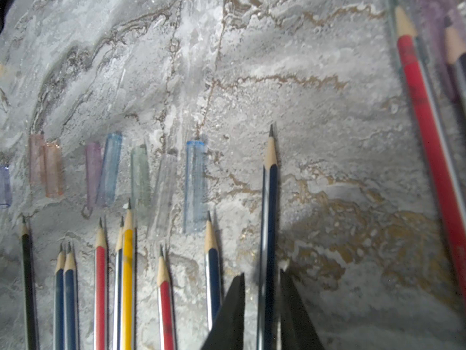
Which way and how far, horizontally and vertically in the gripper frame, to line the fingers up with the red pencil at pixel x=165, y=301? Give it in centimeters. left 5.7 cm, down 3.2 cm
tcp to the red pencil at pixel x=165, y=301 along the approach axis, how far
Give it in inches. 0.6 in
